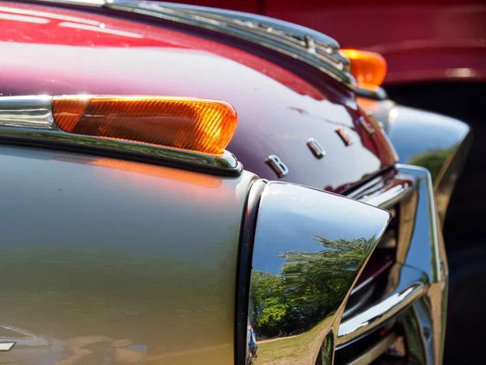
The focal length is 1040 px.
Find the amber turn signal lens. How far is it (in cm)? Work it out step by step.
Position in the image: (150, 120)
Endpoints: (53, 112), (236, 126)
Apparent size = sqrt((236 - 53)^2 + (126 - 112)^2) = 184 px
Real size: about 12.0 cm
Distance from the camera = focal length * real size / apparent size = 1040 * 12.0 / 184 = 67.8 cm
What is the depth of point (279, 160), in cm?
80.5
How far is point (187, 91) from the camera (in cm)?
80.4
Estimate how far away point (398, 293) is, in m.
0.854
